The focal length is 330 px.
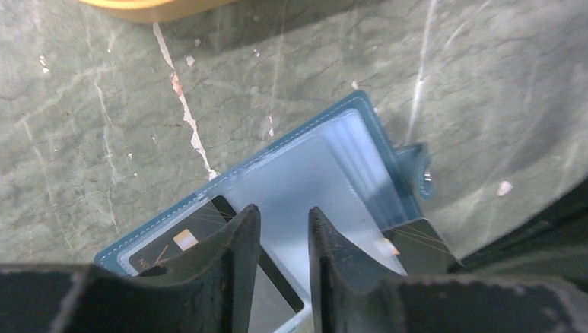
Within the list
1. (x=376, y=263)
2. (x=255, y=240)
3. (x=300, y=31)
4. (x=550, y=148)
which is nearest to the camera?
(x=376, y=263)

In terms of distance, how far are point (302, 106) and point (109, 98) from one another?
0.089m

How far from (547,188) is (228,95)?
0.217 meters

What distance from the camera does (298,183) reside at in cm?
17.0

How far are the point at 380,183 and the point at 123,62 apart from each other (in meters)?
0.138

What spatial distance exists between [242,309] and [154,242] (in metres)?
0.079

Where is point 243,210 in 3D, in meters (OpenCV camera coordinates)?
(-0.020, 0.017, 0.129)

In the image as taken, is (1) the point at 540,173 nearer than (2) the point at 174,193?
No

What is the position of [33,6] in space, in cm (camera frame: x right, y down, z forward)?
(-10.5, -6.4, 13.2)

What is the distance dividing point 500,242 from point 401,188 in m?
0.056

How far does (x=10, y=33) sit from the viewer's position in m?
0.133

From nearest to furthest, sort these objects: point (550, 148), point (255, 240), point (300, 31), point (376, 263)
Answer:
1. point (376, 263)
2. point (255, 240)
3. point (300, 31)
4. point (550, 148)

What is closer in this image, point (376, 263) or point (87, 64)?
point (376, 263)

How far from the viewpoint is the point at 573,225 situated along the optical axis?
116 mm

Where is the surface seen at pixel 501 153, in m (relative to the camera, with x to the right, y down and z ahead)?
(0.130, -0.008, 0.202)

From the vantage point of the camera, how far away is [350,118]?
163mm

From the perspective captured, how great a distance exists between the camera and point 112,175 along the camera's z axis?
15.5cm

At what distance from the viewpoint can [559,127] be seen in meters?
0.207

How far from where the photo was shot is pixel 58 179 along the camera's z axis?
15.0 cm

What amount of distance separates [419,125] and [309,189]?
7.3 cm

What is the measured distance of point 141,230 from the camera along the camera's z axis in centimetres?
16.4

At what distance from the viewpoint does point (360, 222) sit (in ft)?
0.593
